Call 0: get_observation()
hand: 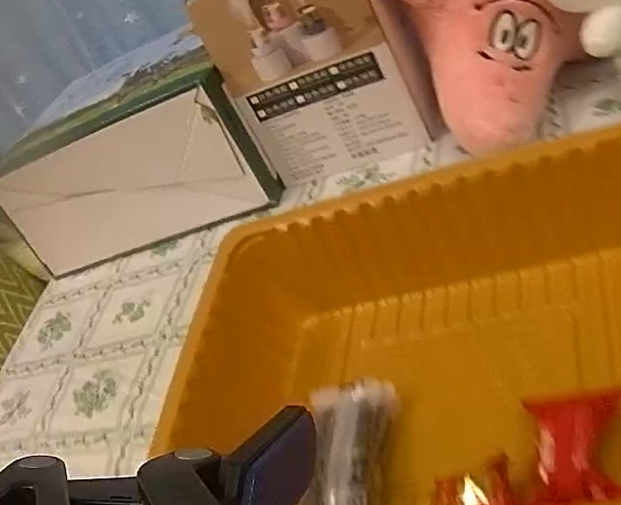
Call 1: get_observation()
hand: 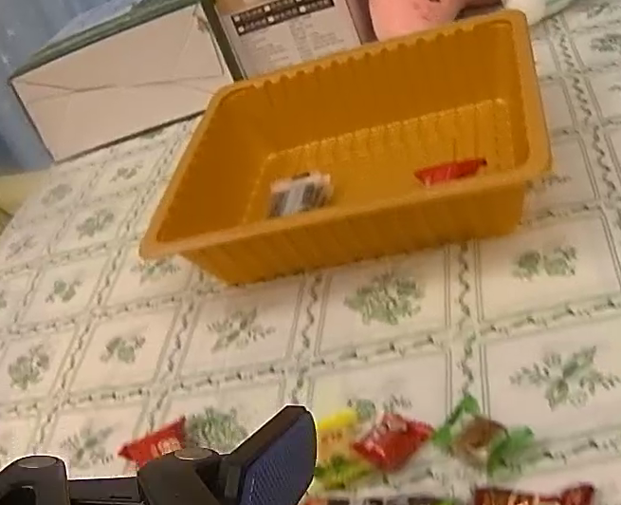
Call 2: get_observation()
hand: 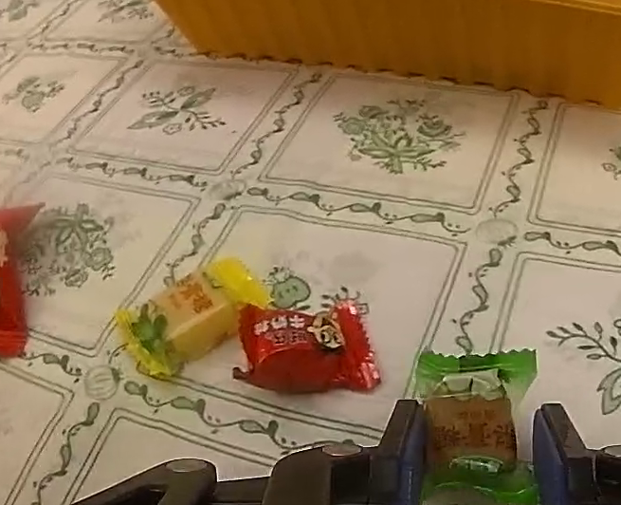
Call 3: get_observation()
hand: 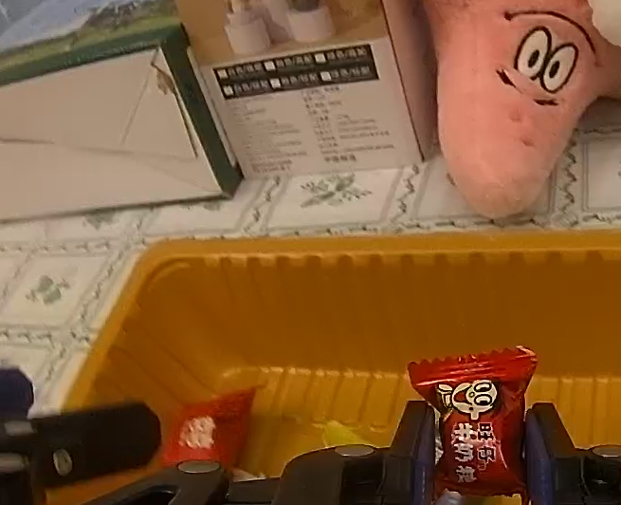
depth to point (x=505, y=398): 13.6 cm
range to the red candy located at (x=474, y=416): 13.5 cm
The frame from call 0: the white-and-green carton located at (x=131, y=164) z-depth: 57.6 cm
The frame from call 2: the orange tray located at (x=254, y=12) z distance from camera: 28.7 cm
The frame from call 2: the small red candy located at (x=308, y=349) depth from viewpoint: 18.1 cm
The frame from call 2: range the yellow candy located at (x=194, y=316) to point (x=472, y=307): 8.0 cm
